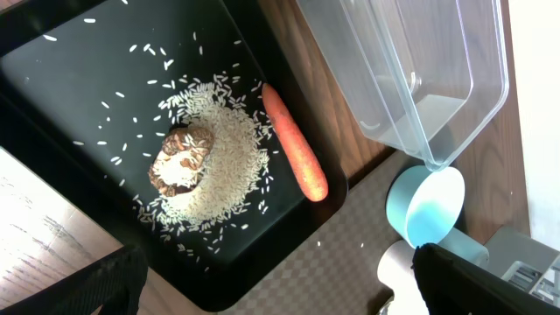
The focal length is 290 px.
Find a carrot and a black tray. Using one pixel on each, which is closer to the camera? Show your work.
Carrot: pixel (304, 163), depth ≈ 28.7 cm
Black tray: pixel (66, 73), depth ≈ 19.8 cm
Comparison: 19.8 < 28.7
Closer to the camera: black tray
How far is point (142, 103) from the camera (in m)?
0.23
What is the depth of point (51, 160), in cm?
19.8
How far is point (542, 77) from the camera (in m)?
0.45
